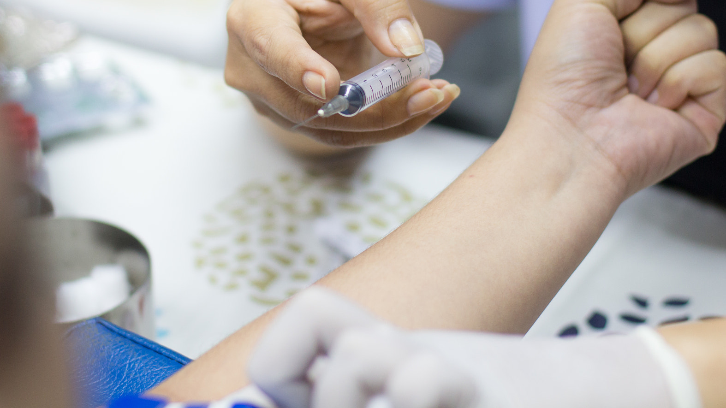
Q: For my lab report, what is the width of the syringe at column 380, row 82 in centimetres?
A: 1.2 centimetres.
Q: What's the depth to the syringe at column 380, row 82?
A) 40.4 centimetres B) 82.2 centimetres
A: A) 40.4 centimetres
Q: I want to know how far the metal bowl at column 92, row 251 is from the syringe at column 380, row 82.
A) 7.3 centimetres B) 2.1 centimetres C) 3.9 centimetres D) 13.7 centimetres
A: D) 13.7 centimetres
